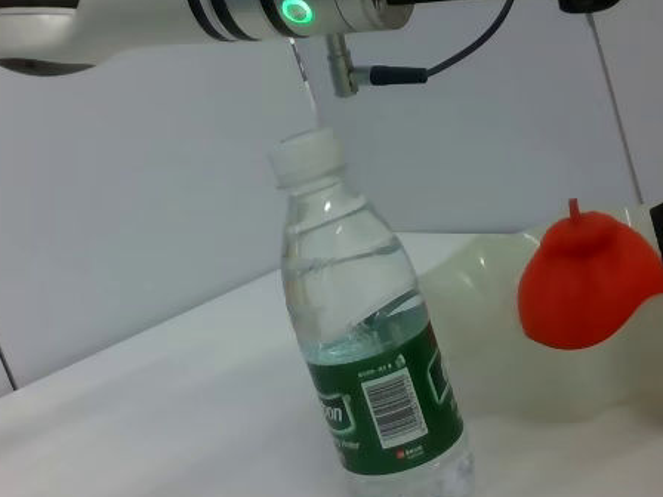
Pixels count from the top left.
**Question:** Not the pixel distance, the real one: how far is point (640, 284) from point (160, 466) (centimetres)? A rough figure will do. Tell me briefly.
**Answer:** The 3D distance between point (640, 284) and point (160, 466) comes to 30 centimeters.

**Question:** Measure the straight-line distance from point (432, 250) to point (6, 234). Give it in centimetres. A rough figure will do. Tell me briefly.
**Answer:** Measured point to point, point (432, 250) and point (6, 234) are 40 centimeters apart.

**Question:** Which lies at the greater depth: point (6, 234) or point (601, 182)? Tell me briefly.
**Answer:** Between point (6, 234) and point (601, 182), the one lying at greater depth is point (6, 234).

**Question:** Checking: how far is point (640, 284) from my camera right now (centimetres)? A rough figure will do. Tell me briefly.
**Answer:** Point (640, 284) lies at roughly 48 centimeters from the camera.

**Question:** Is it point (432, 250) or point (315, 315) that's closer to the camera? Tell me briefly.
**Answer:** Measured from the camera, the closer of point (432, 250) and point (315, 315) is point (315, 315).

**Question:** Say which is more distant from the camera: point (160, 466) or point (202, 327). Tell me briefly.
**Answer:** From the camera's viewpoint, the farther of point (160, 466) and point (202, 327) is point (202, 327).

